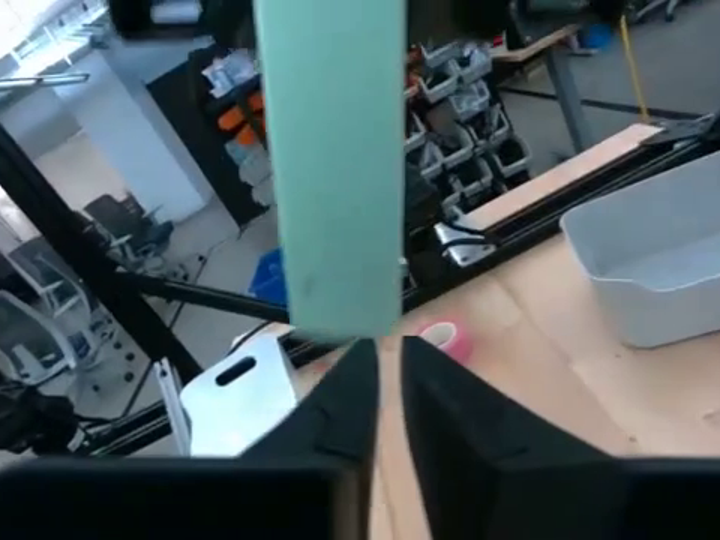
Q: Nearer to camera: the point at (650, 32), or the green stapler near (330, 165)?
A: the green stapler near (330, 165)
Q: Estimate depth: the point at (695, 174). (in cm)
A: Somewhere near 44.9 centimeters.
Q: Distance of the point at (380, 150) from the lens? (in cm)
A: That's 10.6 centimeters.
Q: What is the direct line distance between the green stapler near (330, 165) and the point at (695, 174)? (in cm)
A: 46.5 centimeters or so.
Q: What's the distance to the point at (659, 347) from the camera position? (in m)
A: Approximately 0.407 meters.
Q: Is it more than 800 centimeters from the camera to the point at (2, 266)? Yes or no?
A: no
